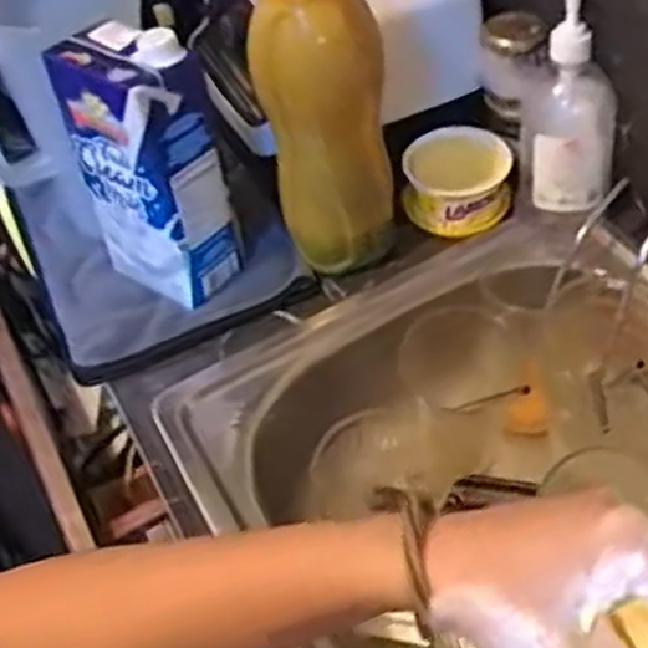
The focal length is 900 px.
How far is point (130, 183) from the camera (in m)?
0.60
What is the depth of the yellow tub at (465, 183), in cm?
75.0
